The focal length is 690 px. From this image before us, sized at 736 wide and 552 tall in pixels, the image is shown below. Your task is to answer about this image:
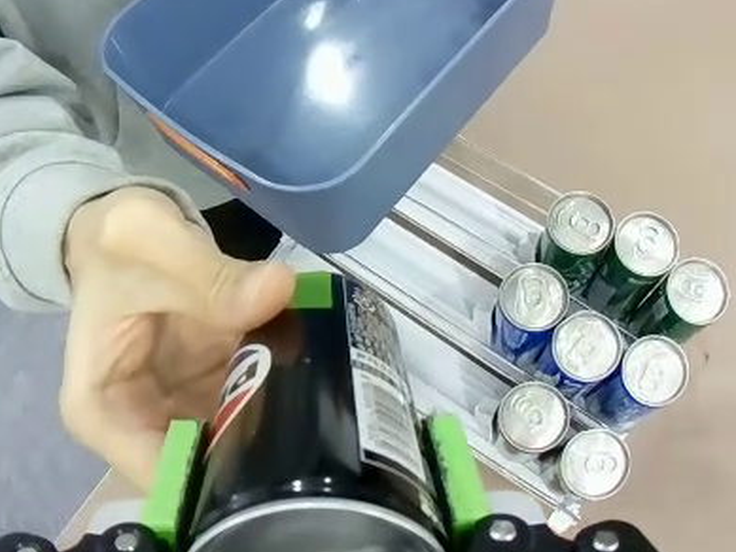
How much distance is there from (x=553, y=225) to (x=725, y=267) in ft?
0.801

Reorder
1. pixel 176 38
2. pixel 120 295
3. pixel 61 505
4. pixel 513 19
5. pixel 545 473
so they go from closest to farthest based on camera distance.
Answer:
pixel 120 295
pixel 513 19
pixel 176 38
pixel 545 473
pixel 61 505

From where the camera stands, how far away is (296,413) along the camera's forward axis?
12.8cm

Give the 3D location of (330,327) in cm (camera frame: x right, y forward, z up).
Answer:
(-0.9, 16.3, -1.3)

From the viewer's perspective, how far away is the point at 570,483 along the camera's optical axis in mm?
461

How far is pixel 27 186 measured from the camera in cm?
28.6

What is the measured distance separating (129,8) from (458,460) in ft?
1.178

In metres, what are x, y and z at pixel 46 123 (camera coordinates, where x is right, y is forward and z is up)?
(-0.183, 0.352, 0.086)

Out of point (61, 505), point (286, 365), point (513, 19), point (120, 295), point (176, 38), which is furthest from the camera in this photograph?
point (61, 505)

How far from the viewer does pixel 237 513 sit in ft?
0.340

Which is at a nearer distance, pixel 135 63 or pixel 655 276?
pixel 135 63

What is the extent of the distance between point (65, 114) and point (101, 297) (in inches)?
7.33

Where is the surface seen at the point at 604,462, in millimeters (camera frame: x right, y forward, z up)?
(172, 462, -135)

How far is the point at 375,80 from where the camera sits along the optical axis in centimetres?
46.0

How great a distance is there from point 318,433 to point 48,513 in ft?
5.511

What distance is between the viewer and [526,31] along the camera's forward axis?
1.378ft

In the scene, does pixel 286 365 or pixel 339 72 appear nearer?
pixel 286 365

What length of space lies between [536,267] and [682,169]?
0.272 meters

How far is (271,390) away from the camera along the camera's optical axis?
0.138m

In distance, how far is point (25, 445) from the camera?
1.560 meters

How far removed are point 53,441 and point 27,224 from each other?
4.895 feet

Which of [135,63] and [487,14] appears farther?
[487,14]

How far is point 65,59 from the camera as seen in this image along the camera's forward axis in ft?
1.484
